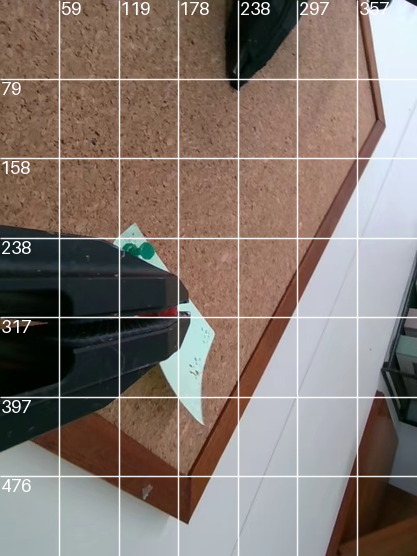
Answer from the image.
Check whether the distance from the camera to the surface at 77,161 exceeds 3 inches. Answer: yes
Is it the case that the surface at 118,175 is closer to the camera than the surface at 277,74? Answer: yes
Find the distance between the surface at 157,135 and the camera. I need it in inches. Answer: 5.5 inches
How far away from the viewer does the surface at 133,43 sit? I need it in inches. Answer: 5.0 inches
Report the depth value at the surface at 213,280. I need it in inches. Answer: 6.8 inches
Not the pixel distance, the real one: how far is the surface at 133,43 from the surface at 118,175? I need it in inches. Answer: 2.0 inches
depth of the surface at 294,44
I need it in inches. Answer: 8.3 inches
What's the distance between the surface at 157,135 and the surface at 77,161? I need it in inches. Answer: 1.5 inches
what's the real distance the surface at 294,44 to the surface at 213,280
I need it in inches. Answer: 6.3 inches
